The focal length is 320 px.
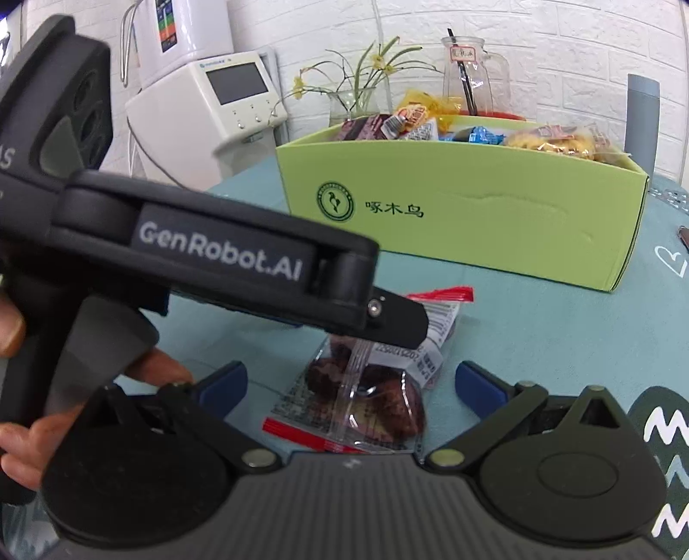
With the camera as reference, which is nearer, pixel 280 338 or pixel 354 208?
pixel 280 338

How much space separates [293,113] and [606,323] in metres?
0.822

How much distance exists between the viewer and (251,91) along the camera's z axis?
2.097 feet

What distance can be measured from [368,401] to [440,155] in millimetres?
154

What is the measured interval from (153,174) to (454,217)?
0.950 m

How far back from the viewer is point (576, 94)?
1.381ft

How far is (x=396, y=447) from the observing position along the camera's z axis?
0.352 ft

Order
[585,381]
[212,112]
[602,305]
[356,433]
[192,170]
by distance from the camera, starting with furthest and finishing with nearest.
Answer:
[192,170]
[212,112]
[602,305]
[585,381]
[356,433]

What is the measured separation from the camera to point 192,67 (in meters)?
0.511

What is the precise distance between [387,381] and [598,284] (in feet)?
0.565

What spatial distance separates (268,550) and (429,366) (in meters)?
0.113

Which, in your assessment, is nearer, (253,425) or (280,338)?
(253,425)

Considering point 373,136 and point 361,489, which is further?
point 373,136

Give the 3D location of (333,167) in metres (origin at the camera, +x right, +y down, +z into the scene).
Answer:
(-0.017, -0.091, 0.234)

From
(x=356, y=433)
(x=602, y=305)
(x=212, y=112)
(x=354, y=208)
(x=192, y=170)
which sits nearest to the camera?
(x=356, y=433)

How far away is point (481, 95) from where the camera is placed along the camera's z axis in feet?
1.514

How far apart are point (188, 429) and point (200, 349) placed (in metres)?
0.148

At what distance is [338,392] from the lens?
0.130 metres

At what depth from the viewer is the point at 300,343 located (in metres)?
0.190

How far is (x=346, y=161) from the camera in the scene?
22.6 centimetres

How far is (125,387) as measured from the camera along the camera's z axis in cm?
17.0

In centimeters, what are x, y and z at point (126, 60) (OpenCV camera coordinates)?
(-55.1, -54.2, 47.2)

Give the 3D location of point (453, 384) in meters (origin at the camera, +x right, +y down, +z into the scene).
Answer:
(0.049, 0.050, 0.152)
